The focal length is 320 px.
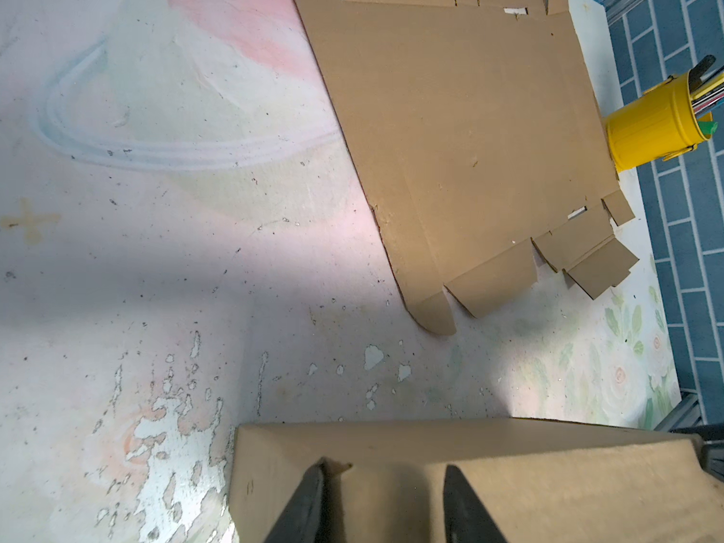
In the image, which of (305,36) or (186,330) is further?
(305,36)

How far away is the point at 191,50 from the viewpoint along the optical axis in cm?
25.1

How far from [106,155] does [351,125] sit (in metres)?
0.181

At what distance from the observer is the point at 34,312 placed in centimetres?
18.8

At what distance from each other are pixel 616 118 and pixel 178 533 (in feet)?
2.380

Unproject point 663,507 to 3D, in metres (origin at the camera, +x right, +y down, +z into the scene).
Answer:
(0.150, 0.109, 0.144)

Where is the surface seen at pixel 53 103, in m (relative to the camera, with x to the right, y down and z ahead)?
(-0.182, -0.093, 0.210)

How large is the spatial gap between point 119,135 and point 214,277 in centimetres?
10.0

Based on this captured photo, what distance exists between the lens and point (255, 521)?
0.150 meters

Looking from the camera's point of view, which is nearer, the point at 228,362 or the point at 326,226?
the point at 228,362

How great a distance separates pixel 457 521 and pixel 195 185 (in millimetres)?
242

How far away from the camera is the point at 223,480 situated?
0.699ft

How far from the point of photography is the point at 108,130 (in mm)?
219

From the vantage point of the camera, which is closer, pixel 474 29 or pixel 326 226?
pixel 326 226

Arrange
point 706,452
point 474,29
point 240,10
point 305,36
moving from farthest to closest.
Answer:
1. point 474,29
2. point 305,36
3. point 240,10
4. point 706,452

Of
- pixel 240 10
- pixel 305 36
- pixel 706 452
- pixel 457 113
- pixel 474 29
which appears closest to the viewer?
pixel 706 452

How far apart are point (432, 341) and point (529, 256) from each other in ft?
0.587

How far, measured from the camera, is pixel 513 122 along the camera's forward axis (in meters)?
0.421

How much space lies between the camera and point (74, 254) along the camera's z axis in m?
0.201

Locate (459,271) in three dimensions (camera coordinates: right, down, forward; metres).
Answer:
(0.104, 0.002, 0.336)

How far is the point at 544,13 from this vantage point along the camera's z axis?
1.621ft

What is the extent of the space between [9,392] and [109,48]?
0.659 feet

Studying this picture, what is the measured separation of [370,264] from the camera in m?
0.290
